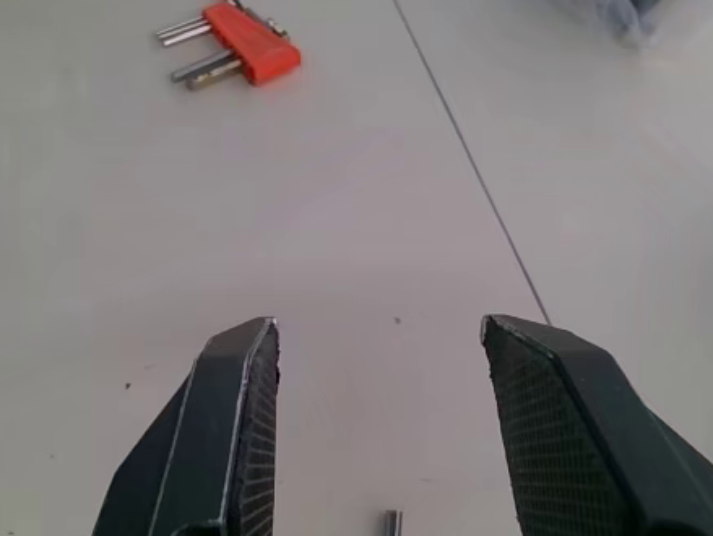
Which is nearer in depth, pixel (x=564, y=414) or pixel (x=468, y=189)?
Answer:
Pixel (x=564, y=414)
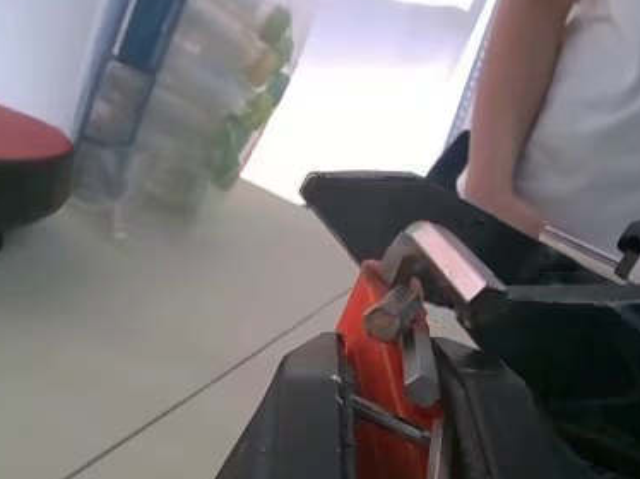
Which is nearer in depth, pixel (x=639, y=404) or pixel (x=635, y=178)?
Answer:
Pixel (x=639, y=404)
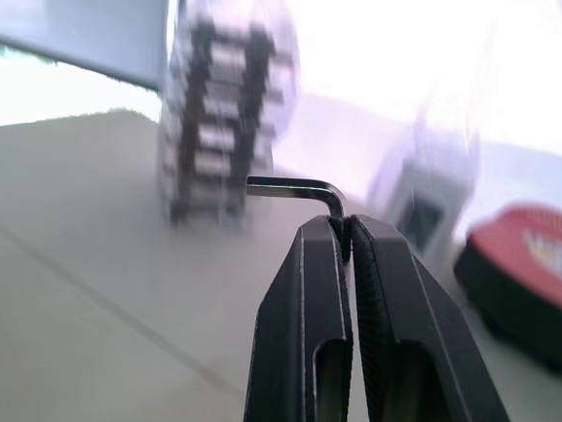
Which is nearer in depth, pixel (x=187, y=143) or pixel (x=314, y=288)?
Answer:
Pixel (x=314, y=288)
